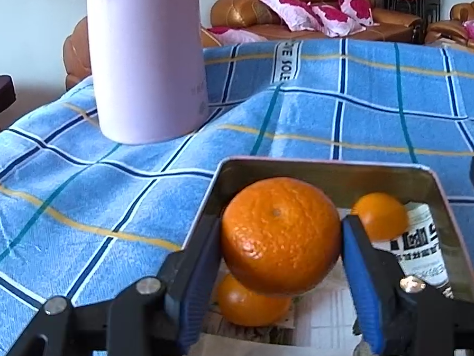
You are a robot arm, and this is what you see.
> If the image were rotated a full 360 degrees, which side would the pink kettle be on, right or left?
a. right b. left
b
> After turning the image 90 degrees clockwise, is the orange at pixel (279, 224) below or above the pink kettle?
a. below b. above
a
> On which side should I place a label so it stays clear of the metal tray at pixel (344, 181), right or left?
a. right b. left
b
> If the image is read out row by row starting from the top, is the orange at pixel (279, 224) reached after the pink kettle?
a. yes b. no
a
